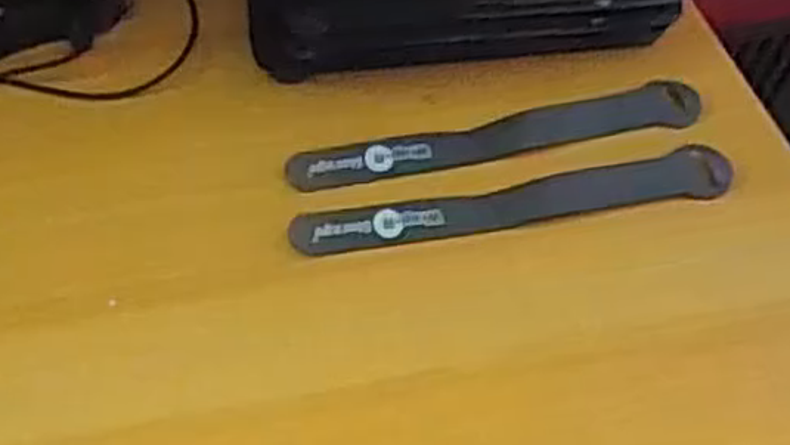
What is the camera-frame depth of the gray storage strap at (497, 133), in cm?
45.4
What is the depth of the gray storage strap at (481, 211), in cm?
43.2
